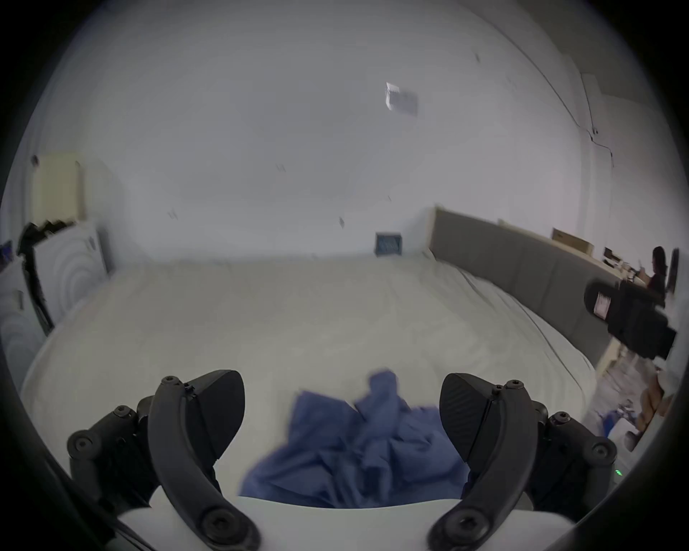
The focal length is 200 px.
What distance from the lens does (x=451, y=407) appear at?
0.266 ft

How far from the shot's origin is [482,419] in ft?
0.178

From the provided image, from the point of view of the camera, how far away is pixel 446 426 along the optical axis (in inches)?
3.11

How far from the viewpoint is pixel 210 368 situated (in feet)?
1.340

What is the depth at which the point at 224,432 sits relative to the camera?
6.2 cm

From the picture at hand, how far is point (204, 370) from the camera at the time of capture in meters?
0.397

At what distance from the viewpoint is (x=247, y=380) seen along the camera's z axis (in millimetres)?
402

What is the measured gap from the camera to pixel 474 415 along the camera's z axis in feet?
0.197
